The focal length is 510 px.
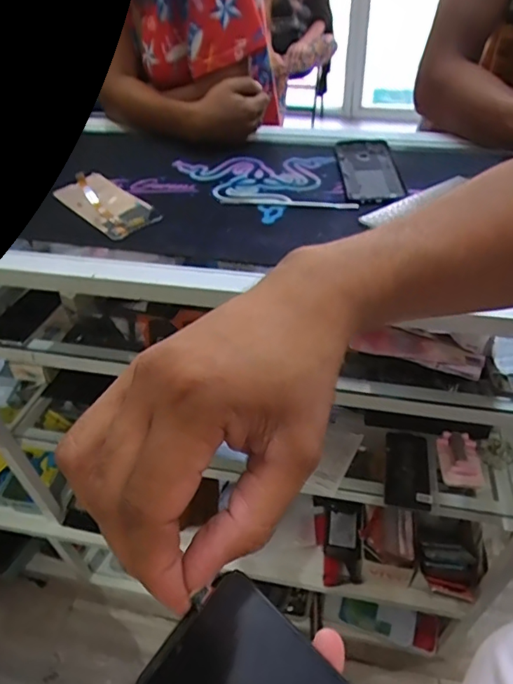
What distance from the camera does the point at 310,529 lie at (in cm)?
106.7

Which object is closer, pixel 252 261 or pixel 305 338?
pixel 305 338

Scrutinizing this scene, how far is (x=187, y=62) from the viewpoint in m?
0.70

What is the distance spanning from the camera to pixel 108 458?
0.613ft

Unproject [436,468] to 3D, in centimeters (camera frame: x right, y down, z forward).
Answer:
(31.0, 21.8, 87.9)

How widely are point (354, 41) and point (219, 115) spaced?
1.72 meters

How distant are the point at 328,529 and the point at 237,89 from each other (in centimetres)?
83.8

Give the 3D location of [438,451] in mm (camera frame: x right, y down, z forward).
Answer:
(319, 192, 894)

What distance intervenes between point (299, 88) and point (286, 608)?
202.9 centimetres

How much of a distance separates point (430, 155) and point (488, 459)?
0.52m

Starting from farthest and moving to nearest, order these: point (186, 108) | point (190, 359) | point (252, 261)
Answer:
point (186, 108) → point (252, 261) → point (190, 359)

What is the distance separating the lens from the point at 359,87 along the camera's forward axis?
223.2 cm

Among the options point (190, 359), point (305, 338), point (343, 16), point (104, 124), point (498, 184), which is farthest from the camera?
point (343, 16)

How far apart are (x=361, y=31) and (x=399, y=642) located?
7.016ft

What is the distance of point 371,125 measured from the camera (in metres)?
2.58

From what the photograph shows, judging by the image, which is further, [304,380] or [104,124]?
[104,124]

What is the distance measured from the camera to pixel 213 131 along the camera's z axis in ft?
2.25

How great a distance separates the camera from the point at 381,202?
2.010ft

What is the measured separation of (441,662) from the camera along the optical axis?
1184 millimetres

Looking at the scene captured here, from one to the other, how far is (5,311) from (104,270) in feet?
2.23

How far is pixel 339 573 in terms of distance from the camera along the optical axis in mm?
1015

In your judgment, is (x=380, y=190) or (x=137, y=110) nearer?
(x=380, y=190)

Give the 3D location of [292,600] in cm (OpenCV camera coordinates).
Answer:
(8.6, 61.8, 121.7)
